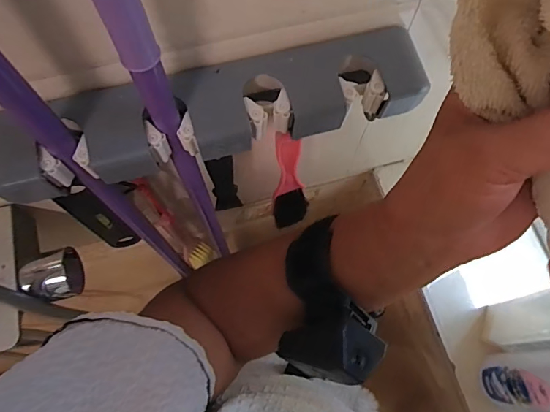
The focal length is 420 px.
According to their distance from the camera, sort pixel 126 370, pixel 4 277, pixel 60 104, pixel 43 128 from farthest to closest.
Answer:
pixel 4 277
pixel 60 104
pixel 43 128
pixel 126 370

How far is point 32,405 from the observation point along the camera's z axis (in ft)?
0.646

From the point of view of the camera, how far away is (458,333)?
51.1 cm

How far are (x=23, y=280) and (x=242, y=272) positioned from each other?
0.234 meters

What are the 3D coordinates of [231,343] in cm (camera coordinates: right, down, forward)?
(-3.2, 10.0, 30.4)

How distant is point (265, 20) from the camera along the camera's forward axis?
279mm

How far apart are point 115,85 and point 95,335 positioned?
171mm

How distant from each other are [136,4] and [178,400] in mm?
198

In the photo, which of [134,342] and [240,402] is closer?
[134,342]

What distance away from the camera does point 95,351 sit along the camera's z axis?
0.245m

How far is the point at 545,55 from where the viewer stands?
17.5 cm

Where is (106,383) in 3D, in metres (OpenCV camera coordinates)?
(-0.088, 0.093, 0.219)

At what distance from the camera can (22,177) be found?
0.891ft

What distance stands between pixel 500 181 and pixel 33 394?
240 mm

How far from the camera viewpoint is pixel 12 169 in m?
0.271

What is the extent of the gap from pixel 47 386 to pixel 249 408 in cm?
12.8

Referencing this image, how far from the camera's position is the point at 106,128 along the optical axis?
0.285 m

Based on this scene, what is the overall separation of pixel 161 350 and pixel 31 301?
194mm

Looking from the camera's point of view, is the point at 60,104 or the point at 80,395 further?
the point at 60,104

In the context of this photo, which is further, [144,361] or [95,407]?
[144,361]

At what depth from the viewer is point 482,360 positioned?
0.496 meters

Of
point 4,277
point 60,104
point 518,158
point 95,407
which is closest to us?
point 518,158

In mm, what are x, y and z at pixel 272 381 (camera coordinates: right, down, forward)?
(-2, 166, 396)
